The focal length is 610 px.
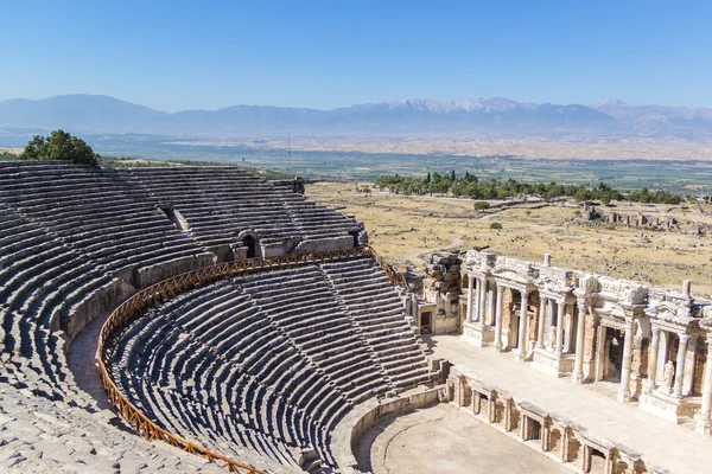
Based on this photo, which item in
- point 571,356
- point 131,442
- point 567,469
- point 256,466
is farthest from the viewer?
point 571,356

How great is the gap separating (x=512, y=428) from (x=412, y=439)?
4.62 metres

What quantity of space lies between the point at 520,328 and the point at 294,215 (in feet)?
50.2

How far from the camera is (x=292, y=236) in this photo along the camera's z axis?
36.4 m

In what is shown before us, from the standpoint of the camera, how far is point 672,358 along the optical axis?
2720cm

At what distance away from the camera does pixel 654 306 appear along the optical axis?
88.0ft

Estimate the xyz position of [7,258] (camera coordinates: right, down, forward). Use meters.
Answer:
(-13.25, 0.84, 23.16)

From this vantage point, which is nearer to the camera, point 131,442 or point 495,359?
point 131,442

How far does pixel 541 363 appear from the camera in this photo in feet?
104

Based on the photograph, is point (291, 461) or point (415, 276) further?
point (415, 276)

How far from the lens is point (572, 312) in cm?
3084

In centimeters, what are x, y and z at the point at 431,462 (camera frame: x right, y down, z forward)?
(308, 923, 2484)

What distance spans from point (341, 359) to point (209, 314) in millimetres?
6797

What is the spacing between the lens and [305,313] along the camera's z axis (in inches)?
1236

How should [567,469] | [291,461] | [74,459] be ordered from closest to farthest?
[74,459] → [291,461] → [567,469]

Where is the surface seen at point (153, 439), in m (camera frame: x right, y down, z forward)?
(-5.02, 5.02, 15.10)

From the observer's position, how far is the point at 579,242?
7775 centimetres

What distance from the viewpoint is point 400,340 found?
3234 centimetres

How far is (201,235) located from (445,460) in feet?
57.9

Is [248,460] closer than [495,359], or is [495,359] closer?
[248,460]

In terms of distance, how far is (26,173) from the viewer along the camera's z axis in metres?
30.5

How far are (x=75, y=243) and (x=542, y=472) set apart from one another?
874 inches

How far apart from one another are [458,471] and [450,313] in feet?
46.7
